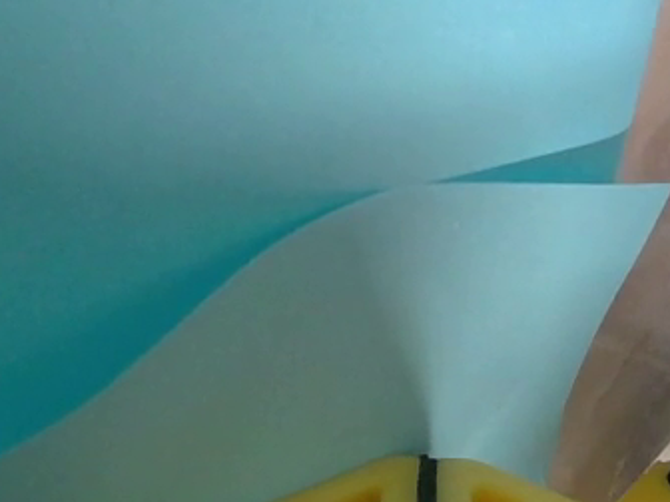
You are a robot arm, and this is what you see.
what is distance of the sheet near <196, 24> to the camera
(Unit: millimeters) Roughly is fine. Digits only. 58
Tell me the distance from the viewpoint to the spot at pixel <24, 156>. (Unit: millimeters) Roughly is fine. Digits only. 55
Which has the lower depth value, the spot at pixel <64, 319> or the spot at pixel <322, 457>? spot at pixel <64, 319>
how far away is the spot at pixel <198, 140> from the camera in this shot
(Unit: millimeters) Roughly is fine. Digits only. 62
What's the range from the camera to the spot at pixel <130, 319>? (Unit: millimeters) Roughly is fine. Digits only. 64
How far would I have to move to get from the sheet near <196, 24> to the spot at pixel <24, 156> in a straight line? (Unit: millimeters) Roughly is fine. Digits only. 15
